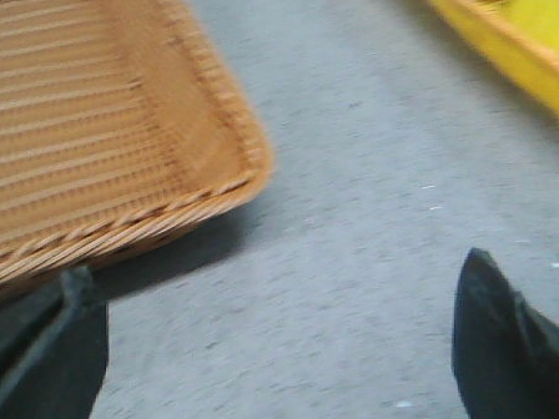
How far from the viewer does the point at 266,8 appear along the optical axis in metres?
0.536

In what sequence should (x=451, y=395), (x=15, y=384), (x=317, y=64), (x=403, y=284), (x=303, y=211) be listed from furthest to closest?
1. (x=317, y=64)
2. (x=303, y=211)
3. (x=403, y=284)
4. (x=451, y=395)
5. (x=15, y=384)

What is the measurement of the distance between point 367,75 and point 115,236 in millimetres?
273

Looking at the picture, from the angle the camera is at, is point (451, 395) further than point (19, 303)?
Yes

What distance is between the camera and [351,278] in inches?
13.86

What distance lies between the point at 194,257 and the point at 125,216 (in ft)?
0.253

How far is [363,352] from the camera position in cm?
32.2

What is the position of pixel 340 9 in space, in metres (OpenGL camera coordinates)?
(0.054, 0.180, -0.541)

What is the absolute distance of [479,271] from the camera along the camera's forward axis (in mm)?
104

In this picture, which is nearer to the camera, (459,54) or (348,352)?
(348,352)

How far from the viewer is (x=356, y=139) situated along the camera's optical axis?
430 mm

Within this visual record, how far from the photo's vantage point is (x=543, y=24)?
1.592ft

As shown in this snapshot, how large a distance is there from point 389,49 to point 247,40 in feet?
0.390

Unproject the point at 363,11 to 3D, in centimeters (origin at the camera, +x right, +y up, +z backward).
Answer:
(7.5, 17.7, -54.0)

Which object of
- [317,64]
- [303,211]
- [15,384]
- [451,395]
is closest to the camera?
[15,384]

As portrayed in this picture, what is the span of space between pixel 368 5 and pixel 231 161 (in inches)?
11.25

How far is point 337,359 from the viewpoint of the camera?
1.046 ft

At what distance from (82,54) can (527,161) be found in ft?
1.076

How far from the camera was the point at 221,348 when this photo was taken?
31.9cm

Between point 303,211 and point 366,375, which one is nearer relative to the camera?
point 366,375

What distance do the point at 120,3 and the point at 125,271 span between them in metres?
0.224

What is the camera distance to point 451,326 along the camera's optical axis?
336 millimetres

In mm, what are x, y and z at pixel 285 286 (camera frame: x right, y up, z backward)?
(3, -43, -346)
